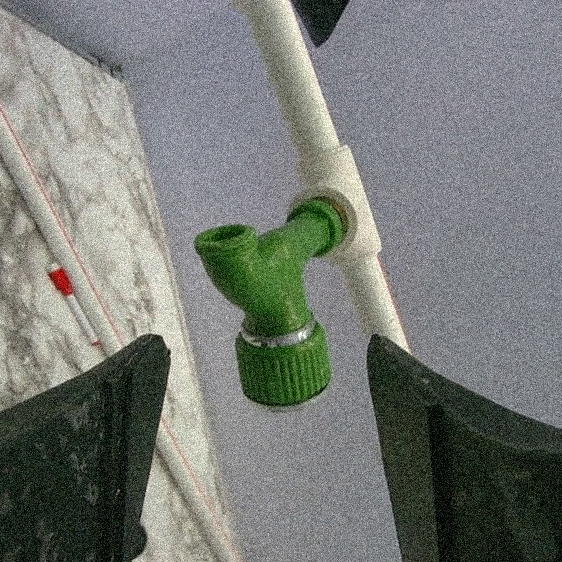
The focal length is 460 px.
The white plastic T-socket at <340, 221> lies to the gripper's right.
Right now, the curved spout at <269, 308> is 0.8 in from the gripper tips.
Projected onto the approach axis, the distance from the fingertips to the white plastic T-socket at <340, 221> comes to 3.3 in.
